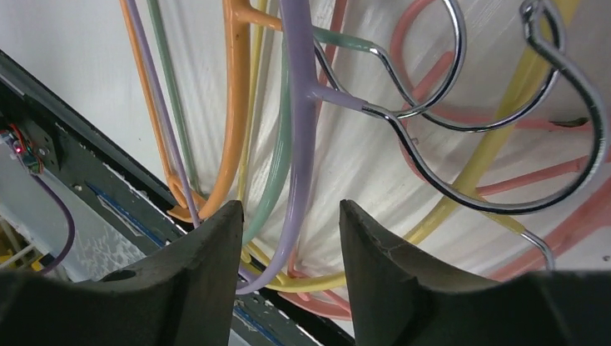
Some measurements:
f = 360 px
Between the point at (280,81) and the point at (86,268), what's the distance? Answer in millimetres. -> My estimate is 628 millimetres.
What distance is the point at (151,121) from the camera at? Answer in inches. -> Around 10 inches.
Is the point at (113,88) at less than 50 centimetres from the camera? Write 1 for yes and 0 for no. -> 1
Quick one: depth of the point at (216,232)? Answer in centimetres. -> The point at (216,232) sits about 10 centimetres away.
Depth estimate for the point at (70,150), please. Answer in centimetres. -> About 37 centimetres from the camera.
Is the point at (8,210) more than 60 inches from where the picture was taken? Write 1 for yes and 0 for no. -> 0
